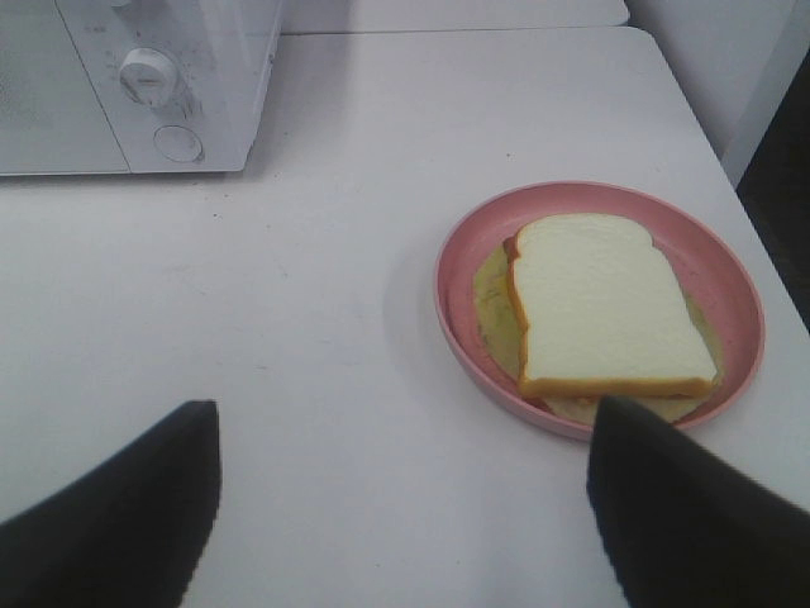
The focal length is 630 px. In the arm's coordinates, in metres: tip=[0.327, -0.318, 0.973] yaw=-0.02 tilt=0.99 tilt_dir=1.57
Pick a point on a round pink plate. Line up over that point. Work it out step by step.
Round pink plate: at (458, 317)
Going straight down, the gripper lands: below the picture
Gap right in the picture ≈ 0.039 m
Gap up in the picture ≈ 0.184 m
Picture right, in the arm's axes = (cos(yaw), sin(yaw)) = (cos(-0.02), sin(-0.02)) = (1.000, -0.020)
Picture up, in the arm's axes = (-sin(yaw), cos(yaw)) = (0.020, 1.000)
Move = gap right · picture right + gap up · picture up = 0.039 · (1.000, -0.020) + 0.184 · (0.020, 1.000) = (0.043, 0.183) m
New position = tip + move = (0.327, -0.318) + (0.043, 0.183) = (0.370, -0.135) m
Length of the move = √(0.043² + 0.183²) = 0.188 m
Lined up before the move (within 0.02 m)? 0.188 ≥ 0.02, so no
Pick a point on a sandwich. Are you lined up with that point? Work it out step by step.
Sandwich: at (610, 312)
Going straight down, the gripper lands: below the picture
Gap right in the picture ≈ 0.127 m
Gap up in the picture ≈ 0.163 m
Picture right, in the arm's axes = (cos(yaw), sin(yaw)) = (cos(-0.02), sin(-0.02)) = (1.000, -0.020)
Picture up, in the arm's axes = (-sin(yaw), cos(yaw)) = (0.020, 1.000)
Move = gap right · picture right + gap up · picture up = 0.127 · (1.000, -0.020) + 0.163 · (0.020, 1.000) = (0.130, 0.160) m
New position = tip + move = (0.327, -0.318) + (0.130, 0.160) = (0.457, -0.158) m
Length of the move = √(0.130² + 0.160²) = 0.206 m
Lined up (within 0.02 m)? 0.206 ≥ 0.02, so no
